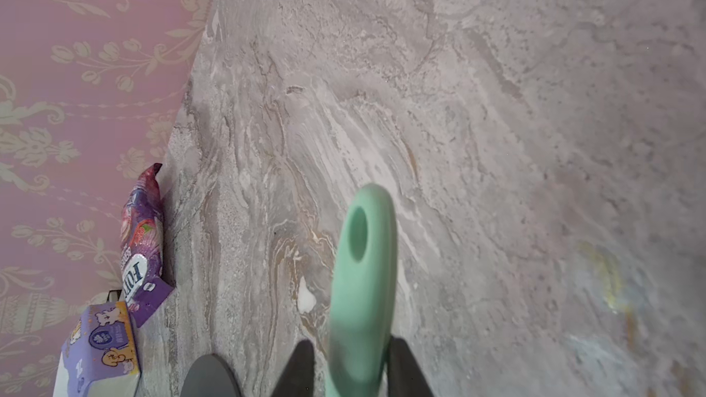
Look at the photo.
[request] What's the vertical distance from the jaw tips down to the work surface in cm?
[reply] 7.5
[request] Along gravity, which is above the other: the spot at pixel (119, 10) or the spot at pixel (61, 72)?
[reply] spot at pixel (61, 72)
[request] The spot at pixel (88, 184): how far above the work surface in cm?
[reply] 7.1
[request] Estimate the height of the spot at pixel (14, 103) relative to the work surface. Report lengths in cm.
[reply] 17.0
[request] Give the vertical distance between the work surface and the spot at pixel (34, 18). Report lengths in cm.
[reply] 16.8
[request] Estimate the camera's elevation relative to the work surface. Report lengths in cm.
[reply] 14.7
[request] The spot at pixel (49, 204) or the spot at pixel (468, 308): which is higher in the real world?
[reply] spot at pixel (49, 204)
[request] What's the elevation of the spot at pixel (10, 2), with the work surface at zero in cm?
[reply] 19.0
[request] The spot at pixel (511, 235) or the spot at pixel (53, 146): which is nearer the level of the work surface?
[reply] spot at pixel (511, 235)
